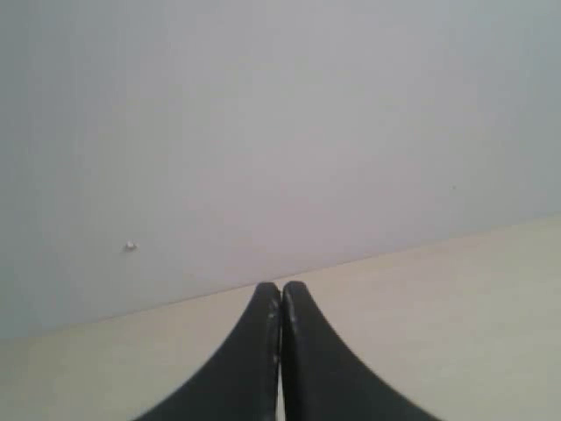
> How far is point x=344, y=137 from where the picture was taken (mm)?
640 mm.
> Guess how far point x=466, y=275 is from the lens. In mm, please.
564 mm.
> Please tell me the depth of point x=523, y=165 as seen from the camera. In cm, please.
61.1 cm.
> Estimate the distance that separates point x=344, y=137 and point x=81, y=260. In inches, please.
20.8 in.
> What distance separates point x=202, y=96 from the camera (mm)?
655 mm.
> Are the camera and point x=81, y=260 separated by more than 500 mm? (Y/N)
Y.
